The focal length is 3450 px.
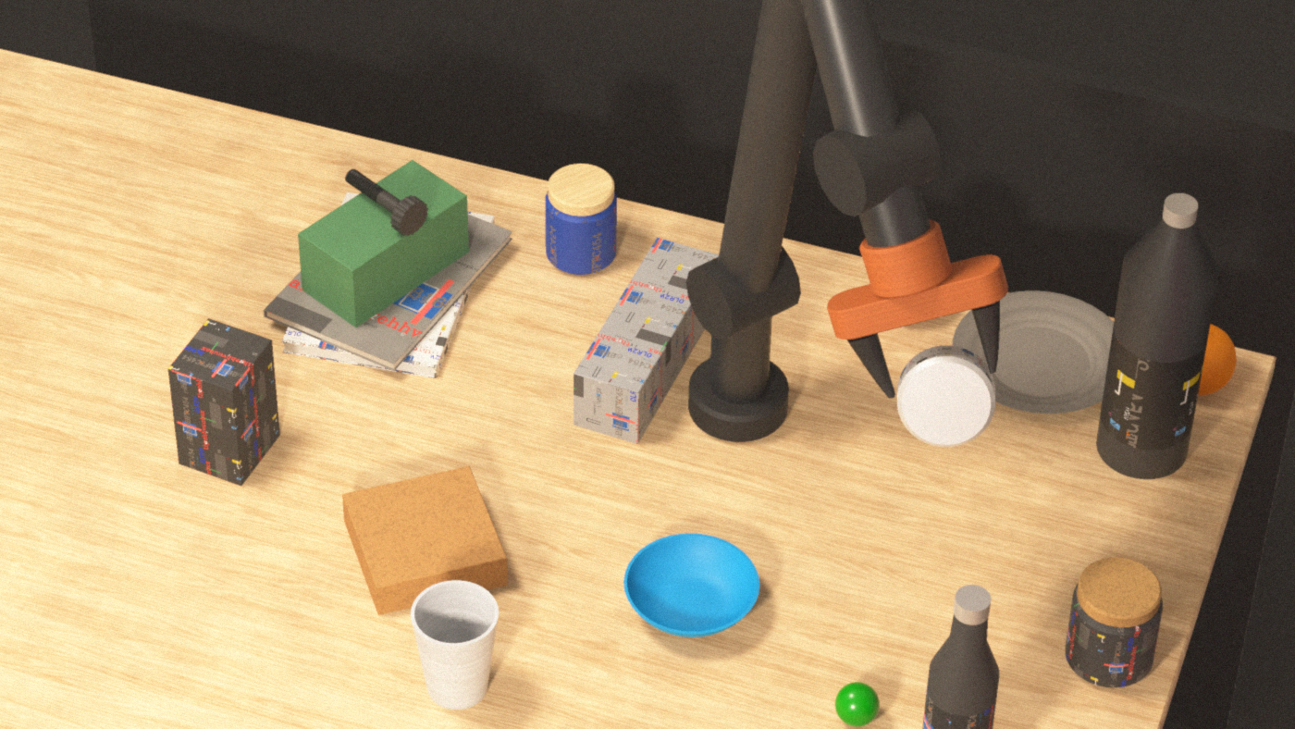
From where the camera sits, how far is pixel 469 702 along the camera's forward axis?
3.071m

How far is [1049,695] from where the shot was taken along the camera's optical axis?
10.162 ft

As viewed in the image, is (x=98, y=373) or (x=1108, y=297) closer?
(x=98, y=373)

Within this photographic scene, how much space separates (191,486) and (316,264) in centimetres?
26.3

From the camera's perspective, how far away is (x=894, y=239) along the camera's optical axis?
2.928 m

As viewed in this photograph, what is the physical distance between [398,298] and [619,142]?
0.494 metres

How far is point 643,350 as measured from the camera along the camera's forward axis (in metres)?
3.309

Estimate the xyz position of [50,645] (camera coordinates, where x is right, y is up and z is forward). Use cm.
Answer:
(-54.0, -25.4, 312.3)

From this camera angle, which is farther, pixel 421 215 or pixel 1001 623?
pixel 421 215

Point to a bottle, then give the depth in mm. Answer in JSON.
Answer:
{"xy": [1158, 346], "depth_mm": 3172}

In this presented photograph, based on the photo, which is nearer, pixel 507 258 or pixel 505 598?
pixel 505 598

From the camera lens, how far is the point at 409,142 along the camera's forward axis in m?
3.934

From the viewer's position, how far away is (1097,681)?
3095 millimetres

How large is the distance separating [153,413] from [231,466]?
12.9 cm

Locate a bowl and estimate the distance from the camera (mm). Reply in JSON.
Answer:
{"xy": [691, 585], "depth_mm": 3181}

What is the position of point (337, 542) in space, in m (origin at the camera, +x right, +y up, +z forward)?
(-0.289, -0.166, 3.219)

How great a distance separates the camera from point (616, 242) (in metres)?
3.500

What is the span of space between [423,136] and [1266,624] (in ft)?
4.014

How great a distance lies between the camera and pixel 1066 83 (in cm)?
356.0
